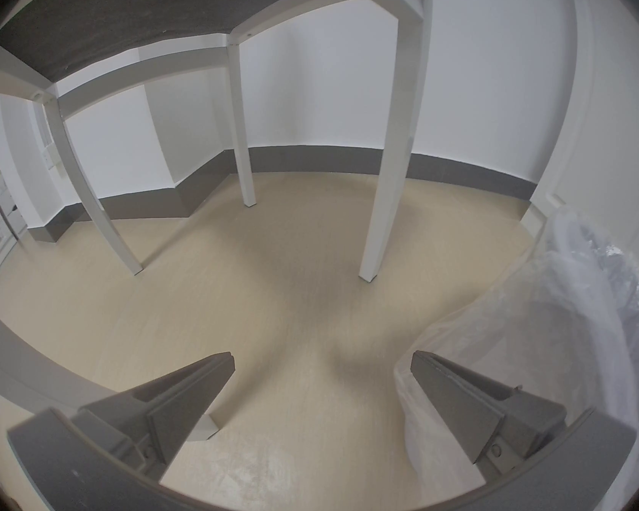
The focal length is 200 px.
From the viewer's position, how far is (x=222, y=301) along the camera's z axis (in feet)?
1.007

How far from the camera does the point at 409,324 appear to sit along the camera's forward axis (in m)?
0.279

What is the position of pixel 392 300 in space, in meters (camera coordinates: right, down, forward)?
(0.122, 0.075, 0.311)

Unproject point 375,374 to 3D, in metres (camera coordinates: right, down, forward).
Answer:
(0.073, 0.157, 0.229)

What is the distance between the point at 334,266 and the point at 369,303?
0.096 meters

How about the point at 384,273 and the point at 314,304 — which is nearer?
the point at 314,304

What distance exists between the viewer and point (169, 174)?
400mm

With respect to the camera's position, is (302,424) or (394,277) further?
(394,277)

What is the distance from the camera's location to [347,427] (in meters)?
0.183

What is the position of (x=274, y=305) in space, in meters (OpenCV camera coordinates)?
(-0.071, 0.080, 0.304)

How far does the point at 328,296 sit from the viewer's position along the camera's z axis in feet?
1.038

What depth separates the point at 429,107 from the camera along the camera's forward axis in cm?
47.5

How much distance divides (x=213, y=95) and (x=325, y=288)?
0.687m

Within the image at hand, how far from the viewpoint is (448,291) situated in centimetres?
32.0

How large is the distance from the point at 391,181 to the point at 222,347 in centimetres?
31.5

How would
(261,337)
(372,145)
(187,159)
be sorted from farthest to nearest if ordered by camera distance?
(372,145) → (187,159) → (261,337)

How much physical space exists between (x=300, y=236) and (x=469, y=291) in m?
0.362

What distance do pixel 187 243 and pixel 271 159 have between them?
1.342 feet

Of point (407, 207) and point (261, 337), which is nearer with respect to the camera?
point (261, 337)

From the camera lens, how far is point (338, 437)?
0.176 meters

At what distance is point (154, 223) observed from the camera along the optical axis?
47.2 cm

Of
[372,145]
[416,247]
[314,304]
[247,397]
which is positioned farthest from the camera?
[372,145]

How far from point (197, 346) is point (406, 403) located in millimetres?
301
